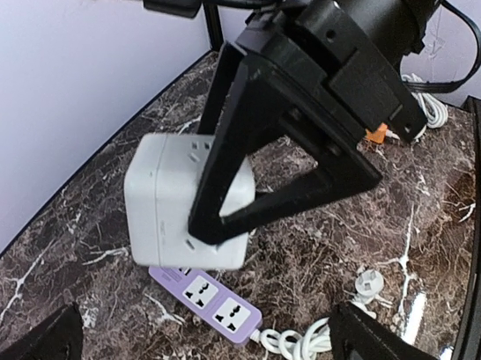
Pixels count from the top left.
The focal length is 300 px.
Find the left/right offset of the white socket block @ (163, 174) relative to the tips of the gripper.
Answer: 1.9 centimetres to the left
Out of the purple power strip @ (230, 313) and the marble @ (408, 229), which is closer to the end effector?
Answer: the purple power strip
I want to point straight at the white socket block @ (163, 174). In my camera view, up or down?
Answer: up
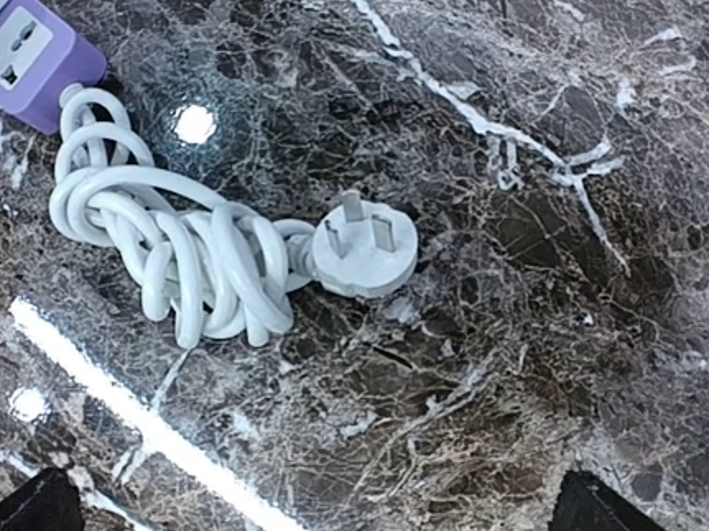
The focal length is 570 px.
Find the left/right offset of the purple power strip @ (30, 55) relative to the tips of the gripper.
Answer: 13.2 centimetres to the left
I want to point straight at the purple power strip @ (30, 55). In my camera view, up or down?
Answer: up
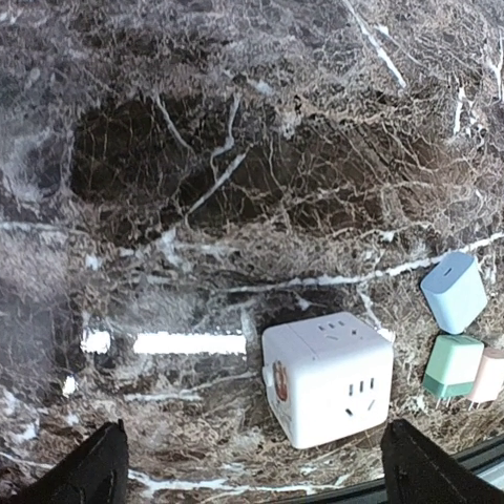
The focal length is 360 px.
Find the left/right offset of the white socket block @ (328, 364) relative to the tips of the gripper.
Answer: 3.4 centimetres to the right
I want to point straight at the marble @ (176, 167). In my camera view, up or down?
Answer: up
